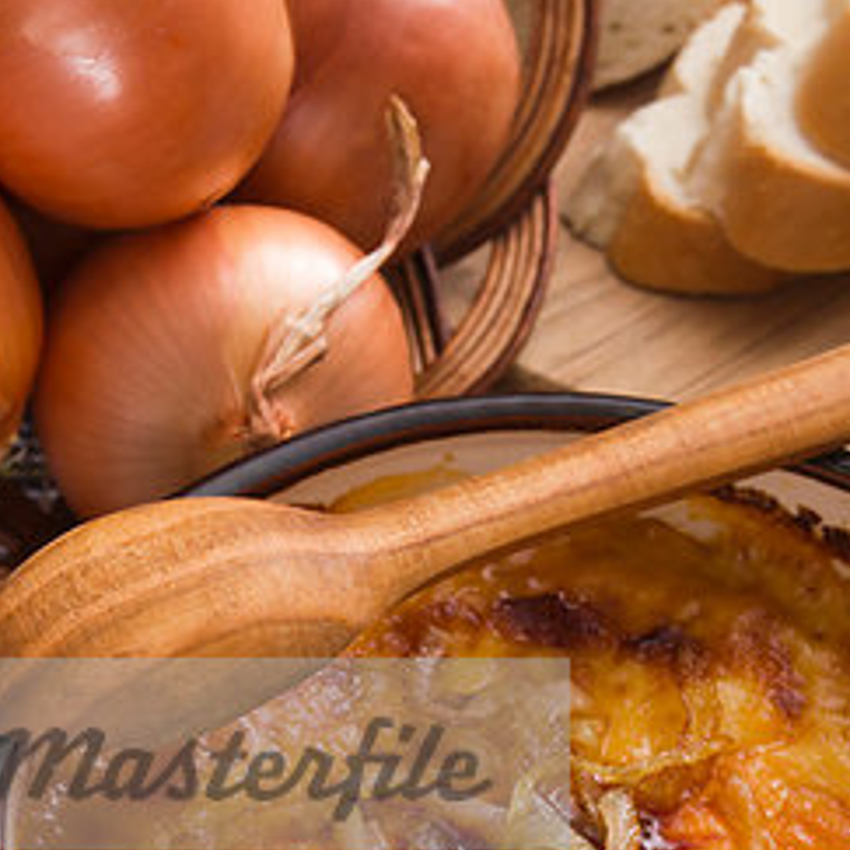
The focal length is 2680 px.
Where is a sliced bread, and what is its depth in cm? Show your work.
Pixel: (659, 187)
Edge pixels: (655, 285), (725, 5)
Size in the image = √((725 − 655)² + (285 − 5)²) = 289 px
Actual size ≈ 6.4 cm
Distance from the camera = focal length × actual size ÷ size in the image = 2680 × 6.4 ÷ 289 = 59.3 cm
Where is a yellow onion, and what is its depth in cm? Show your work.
Pixel: (211, 351)
Edge pixels: (40, 425), (383, 281)
Size in the image = √((383 − 40)² + (425 − 281)²) = 372 px
Actual size ≈ 7.0 cm
Distance from the camera = focal length × actual size ÷ size in the image = 2680 × 7.0 ÷ 372 = 50.4 cm
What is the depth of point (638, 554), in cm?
47.4
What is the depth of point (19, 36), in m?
0.480
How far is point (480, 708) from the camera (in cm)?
46.5
